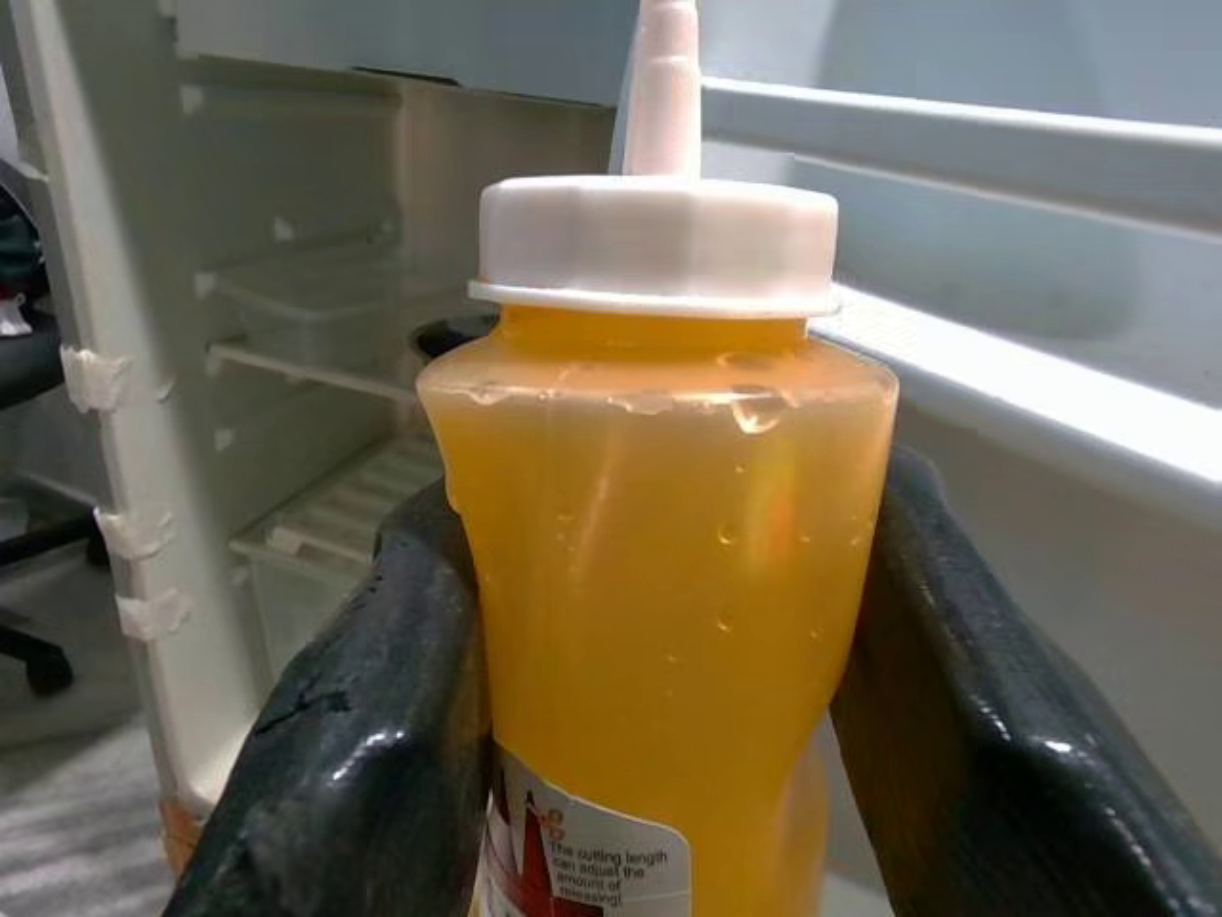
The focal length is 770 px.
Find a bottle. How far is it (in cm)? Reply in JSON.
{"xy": [669, 459], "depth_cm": 6.0}
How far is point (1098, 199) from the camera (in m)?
0.139
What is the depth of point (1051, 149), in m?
0.141
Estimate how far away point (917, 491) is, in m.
0.072
